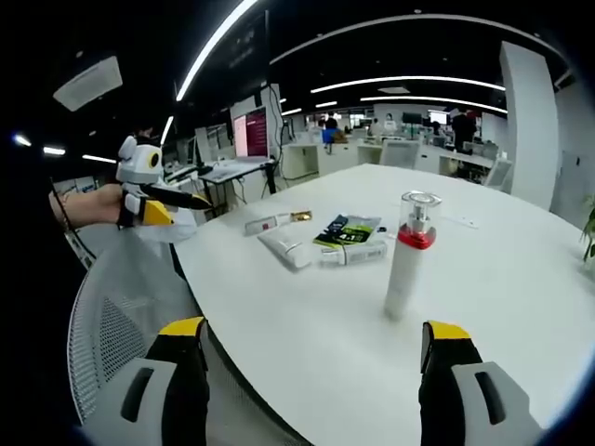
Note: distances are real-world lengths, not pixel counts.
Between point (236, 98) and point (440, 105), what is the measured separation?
607.3cm

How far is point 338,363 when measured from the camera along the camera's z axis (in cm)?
19.1

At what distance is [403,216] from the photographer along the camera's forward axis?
0.190 meters

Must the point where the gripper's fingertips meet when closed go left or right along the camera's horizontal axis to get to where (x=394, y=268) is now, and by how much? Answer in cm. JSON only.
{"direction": "right", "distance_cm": 8.8}

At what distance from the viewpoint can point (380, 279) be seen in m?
0.308

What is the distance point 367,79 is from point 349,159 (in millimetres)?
3381

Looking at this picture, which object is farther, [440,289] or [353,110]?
[353,110]

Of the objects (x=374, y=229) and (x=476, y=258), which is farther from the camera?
(x=374, y=229)

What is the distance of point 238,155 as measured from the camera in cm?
96.2

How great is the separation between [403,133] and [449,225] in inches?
231.32

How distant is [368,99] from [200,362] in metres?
6.616

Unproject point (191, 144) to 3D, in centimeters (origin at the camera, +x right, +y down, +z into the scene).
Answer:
(-98.9, -73.0, 130.7)

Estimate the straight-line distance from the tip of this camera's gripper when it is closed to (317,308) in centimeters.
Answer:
15.8

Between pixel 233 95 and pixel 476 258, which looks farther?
pixel 233 95

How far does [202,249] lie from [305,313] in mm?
347

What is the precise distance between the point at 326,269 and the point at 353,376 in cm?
20.1

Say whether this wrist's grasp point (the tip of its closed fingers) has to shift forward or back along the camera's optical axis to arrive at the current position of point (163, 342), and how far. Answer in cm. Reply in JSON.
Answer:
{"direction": "back", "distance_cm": 6.3}

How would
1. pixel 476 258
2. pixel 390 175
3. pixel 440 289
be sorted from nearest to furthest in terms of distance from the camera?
pixel 440 289
pixel 476 258
pixel 390 175

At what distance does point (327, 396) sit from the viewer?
155 millimetres

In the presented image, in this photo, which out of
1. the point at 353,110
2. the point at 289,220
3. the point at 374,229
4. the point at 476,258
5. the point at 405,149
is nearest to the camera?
the point at 476,258

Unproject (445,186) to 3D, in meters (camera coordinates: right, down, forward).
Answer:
(0.623, -0.207, 0.723)

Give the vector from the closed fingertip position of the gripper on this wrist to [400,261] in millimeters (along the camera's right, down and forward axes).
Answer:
(89, -22, 71)

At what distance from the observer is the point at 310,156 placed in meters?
3.858

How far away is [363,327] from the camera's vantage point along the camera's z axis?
0.233 meters

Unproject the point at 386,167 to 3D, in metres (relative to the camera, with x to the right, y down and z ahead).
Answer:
(0.471, -0.392, 1.094)

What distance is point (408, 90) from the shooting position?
163.00 inches

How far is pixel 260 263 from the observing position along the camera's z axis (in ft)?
1.271
